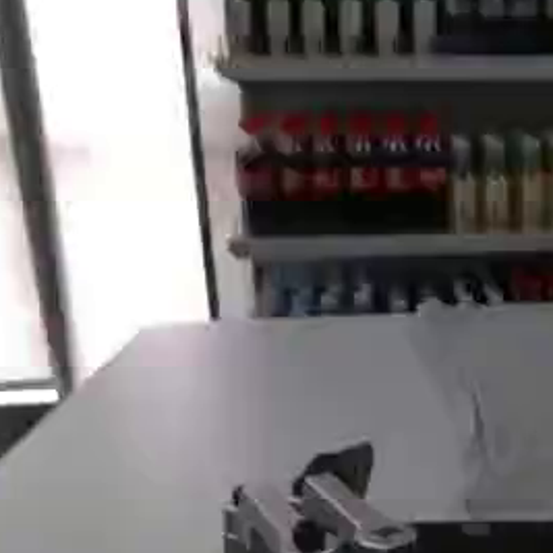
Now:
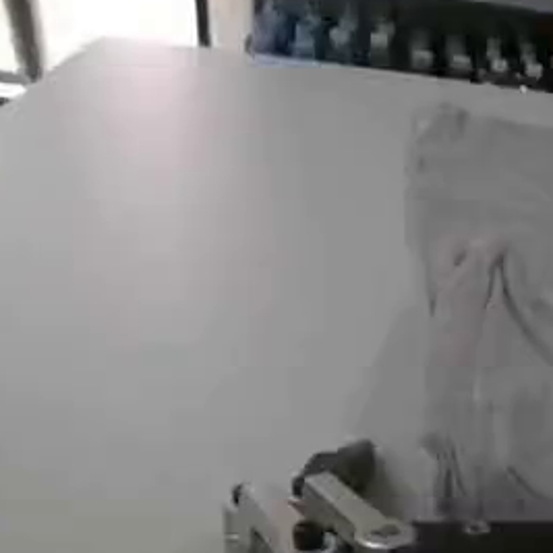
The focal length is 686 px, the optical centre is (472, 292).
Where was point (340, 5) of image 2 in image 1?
[327, 274]
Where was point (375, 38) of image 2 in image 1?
[358, 296]
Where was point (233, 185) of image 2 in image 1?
[250, 406]
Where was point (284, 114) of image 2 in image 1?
[284, 356]
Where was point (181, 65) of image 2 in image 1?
[206, 336]
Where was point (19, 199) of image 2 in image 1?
[105, 436]
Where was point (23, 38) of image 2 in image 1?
[57, 349]
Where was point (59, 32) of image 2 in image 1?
[88, 338]
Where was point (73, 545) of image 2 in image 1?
out of view
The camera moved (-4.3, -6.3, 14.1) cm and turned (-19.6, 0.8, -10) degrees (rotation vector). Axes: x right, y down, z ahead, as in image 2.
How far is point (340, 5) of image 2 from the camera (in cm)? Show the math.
Match in image 1: (327, 274)
Lens distortion: small
With the camera's turn undone = (327, 274) rotated by (19.6, -0.8, 10) degrees = (333, -1)
Parallax in x = 333 - 340 = -7 px, too small to triangulate
Estimated depth ≈ 137.6 cm
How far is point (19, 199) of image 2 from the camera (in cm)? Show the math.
Match in image 1: (105, 436)
Lens distortion: small
With the camera's turn undone = (105, 436) rotated by (19.6, -0.8, 10) degrees = (92, 132)
Parallax in x = 92 - 19 = 73 px
Pixels from centre = 92 - 472 = -380 px
Depth = (focal length * move right - pixels from centre * move ahead) / parallax = (686 * (-4.3) - (-380) * 14.1) / 73 = (-2949.8 - (-5358)) / 73 = 2408.2 / 73 = 33.0 cm
